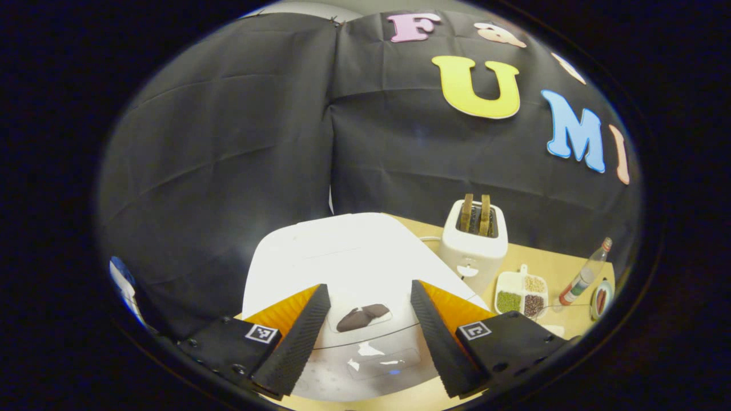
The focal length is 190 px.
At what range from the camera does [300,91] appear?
1.663 ft

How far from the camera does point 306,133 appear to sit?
0.594 m

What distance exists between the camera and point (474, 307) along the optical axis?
89 mm

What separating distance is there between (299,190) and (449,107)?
0.609 metres

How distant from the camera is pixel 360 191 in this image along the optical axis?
0.748 metres

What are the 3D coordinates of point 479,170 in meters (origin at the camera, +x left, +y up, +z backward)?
(-0.343, 0.127, -0.475)

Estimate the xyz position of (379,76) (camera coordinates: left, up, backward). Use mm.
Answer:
(-43, 553, -513)

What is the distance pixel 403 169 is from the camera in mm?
613

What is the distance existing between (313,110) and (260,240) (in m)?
0.576

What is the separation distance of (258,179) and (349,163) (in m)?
0.364

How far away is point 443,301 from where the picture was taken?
108 mm

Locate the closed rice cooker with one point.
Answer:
(348,268)

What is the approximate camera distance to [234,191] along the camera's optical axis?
0.449 metres

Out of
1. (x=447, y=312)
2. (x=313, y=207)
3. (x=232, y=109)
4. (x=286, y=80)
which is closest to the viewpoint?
(x=447, y=312)

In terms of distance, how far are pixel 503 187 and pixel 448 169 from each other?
0.195m

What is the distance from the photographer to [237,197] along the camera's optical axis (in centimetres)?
46.1

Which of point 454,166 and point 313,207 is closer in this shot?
point 454,166

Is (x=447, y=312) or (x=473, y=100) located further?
(x=473, y=100)
